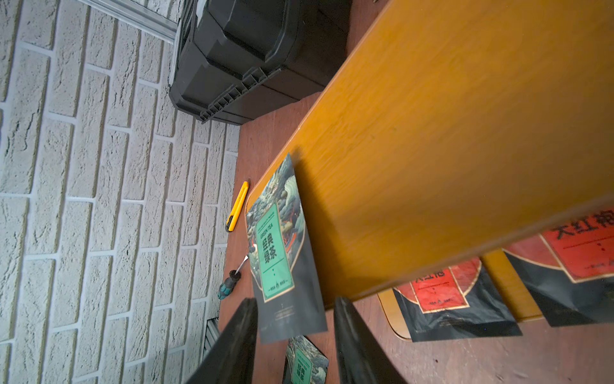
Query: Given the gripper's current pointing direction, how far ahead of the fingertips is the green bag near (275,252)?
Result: 3.6 centimetres
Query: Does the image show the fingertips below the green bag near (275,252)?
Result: yes
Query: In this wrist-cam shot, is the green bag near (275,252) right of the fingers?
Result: no
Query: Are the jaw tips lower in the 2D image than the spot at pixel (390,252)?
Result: yes
